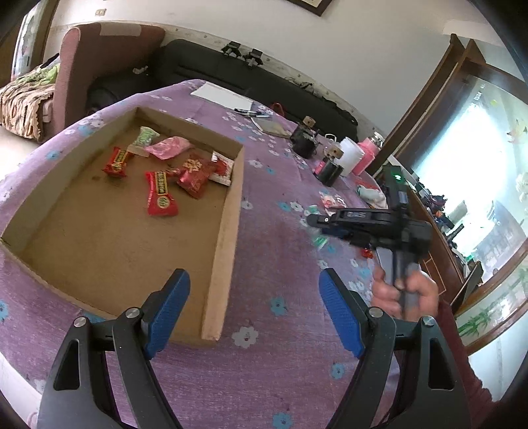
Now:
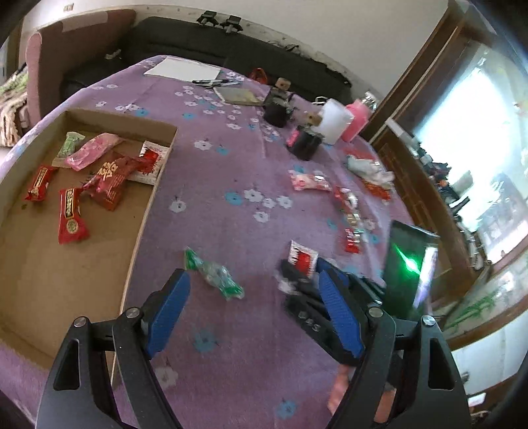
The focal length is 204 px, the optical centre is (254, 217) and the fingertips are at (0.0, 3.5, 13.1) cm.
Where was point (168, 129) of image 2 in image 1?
[234, 145]
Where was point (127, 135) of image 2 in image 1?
[195, 142]
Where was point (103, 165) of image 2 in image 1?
[188, 161]
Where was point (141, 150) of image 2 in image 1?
[212, 157]
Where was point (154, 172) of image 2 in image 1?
[227, 176]
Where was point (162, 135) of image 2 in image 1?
[228, 149]
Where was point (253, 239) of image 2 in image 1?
[302, 237]
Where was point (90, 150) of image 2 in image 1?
[171, 146]
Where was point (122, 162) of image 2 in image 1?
[204, 162]
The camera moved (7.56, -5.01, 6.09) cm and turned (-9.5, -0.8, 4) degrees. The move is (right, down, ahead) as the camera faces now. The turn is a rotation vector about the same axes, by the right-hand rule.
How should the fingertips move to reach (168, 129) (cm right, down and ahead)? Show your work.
Same point in image 1: (234, 145)
Lens distortion: too large to triangulate
Depth: about 23.3 cm
Right of the camera: about -11.4 cm
Down from the camera: about -11.6 cm
From the fingertips = (right, down, depth) - fingertips = (-11.4, -11.6, 23.3) - (0.0, 3.5, 13.1) = (-11.4, -15.1, 10.2) cm
Would the fingertips close on that exact spot? no
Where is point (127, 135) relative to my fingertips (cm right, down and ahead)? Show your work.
Same point in image 1: (195, 142)
Lens distortion: too large to triangulate
Depth: about 22.3 cm
Right of the camera: about -17.4 cm
Down from the camera: about -11.2 cm
From the fingertips = (right, down, depth) - fingertips = (-17.4, -11.2, 22.3) - (0.0, 3.5, 13.1) = (-17.4, -14.7, 9.2) cm
Would the fingertips close on that exact spot? no
